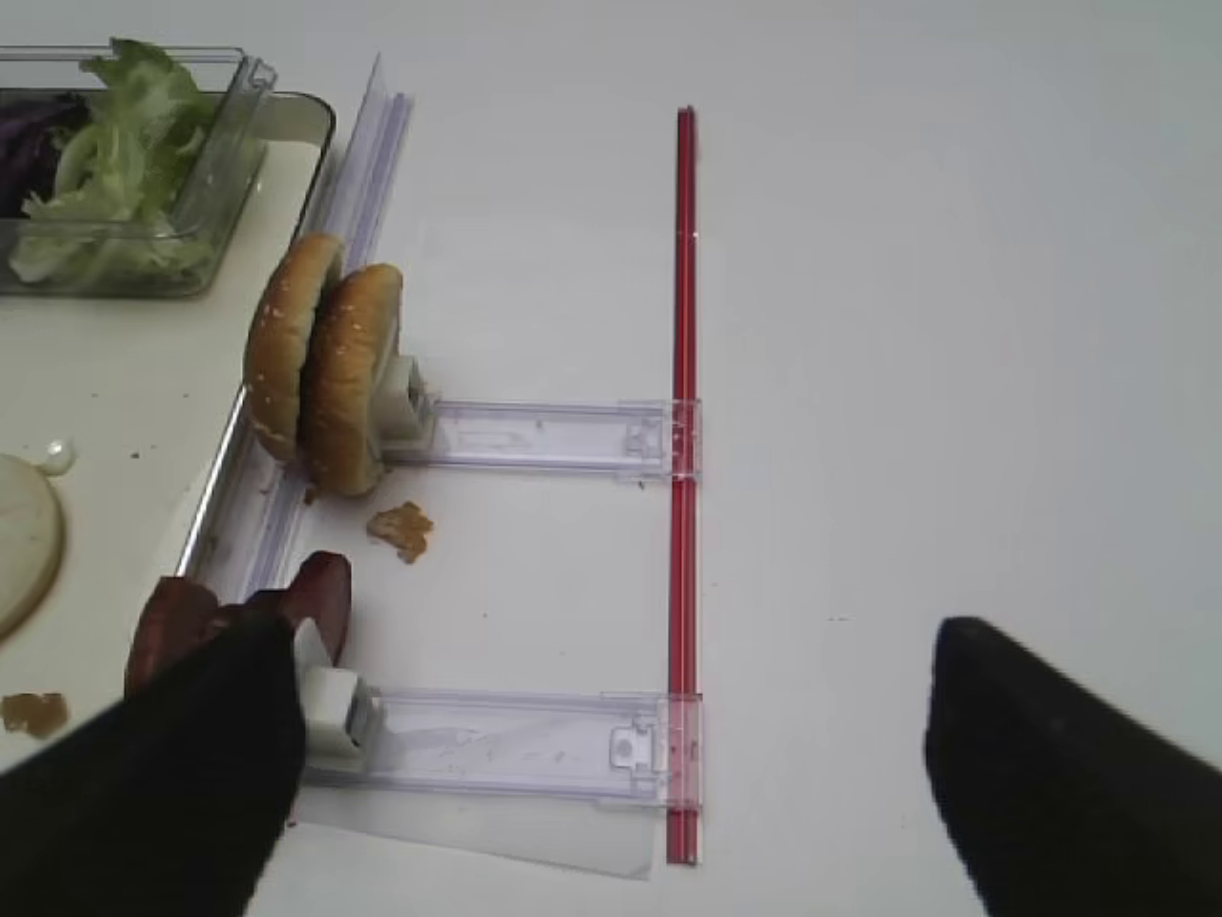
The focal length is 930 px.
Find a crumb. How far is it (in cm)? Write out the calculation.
Location: (401, 526)
Endpoints: (385, 513), (427, 546)
Size in the image = √((427 - 385)² + (546 - 513)²) = 53 px
Physical size ≈ 2.3 cm
Depth = focal length · physical size / size in the image = 930 · 2.3 / 53 = 40.4 cm
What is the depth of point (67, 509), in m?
0.381
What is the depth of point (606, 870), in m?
0.304
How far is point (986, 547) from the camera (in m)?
0.370
